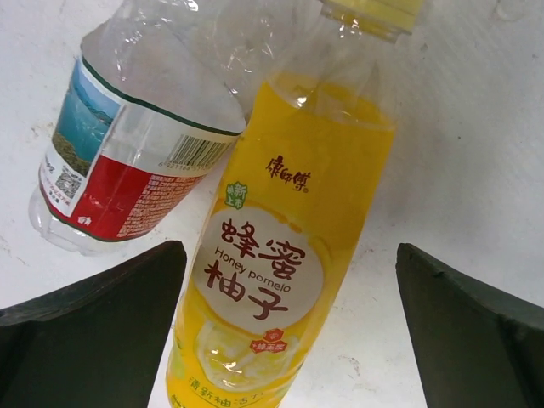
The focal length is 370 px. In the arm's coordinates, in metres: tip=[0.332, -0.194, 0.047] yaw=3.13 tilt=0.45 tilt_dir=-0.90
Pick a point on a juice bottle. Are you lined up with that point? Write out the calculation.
Juice bottle: at (297, 186)
Going straight down, the gripper lands at: (289, 250)
Gap right in the image ≈ 0.009 m
Gap up in the image ≈ 0.038 m
Image right, in the arm's axes = (cos(yaw), sin(yaw)) = (cos(3.13), sin(3.13)) = (-1.000, 0.012)
Image up, in the arm's axes = (-sin(yaw), cos(yaw)) = (-0.012, -1.000)
Move = gap right * image right + gap up * image up = 0.009 * (-1.000, 0.012) + 0.038 * (-0.012, -1.000) = (-0.009, -0.038) m
Target = tip + move = (0.332, -0.194) + (-0.009, -0.038) = (0.323, -0.232) m
Distance to move = sqrt((-0.009)^2 + (-0.038)^2) = 0.039 m
Lined up (within 0.02 m)? 0.039 >= 0.02, so no
